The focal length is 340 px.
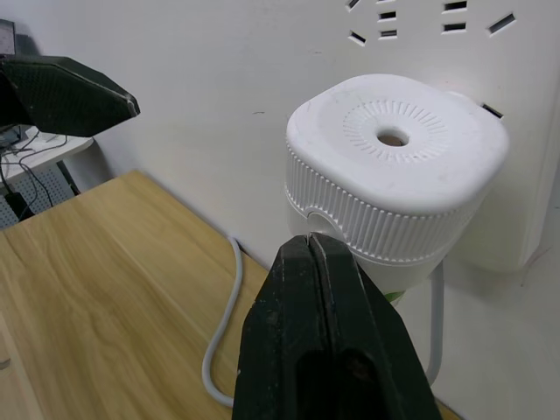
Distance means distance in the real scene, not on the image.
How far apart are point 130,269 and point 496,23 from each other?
0.421 meters

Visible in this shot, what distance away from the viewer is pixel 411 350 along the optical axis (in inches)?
2.44

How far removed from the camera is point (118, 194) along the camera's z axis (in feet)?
1.788

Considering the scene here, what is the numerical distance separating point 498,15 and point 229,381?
1.031 feet

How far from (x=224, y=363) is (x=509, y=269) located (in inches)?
10.08

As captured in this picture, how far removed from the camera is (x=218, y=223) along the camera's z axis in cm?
44.5

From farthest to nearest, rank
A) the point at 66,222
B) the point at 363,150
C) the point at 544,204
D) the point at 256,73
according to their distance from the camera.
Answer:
the point at 66,222
the point at 256,73
the point at 544,204
the point at 363,150

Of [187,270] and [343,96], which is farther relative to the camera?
[187,270]

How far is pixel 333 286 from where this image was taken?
0.068 meters

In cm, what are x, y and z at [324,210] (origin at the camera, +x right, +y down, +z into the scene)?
(1.2, 0.0, 9.3)

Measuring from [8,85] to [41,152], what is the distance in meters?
0.802

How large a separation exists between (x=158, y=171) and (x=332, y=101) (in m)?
0.460

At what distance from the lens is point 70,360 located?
331 millimetres

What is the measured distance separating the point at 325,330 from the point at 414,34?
0.114m

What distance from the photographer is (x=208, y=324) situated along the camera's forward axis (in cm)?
35.0

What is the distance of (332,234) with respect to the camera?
9.4 cm

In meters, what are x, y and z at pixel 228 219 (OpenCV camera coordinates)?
(-0.061, 0.009, 0.414)

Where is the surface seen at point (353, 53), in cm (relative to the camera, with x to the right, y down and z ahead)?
(3.3, -6.9, 14.8)

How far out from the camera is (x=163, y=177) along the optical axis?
1.689 ft

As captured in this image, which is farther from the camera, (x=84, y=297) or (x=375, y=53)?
(x=84, y=297)

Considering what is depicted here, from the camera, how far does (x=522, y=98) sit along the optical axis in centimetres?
11.0

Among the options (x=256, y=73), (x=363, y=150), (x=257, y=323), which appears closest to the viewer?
(x=257, y=323)

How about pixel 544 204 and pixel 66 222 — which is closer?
pixel 544 204
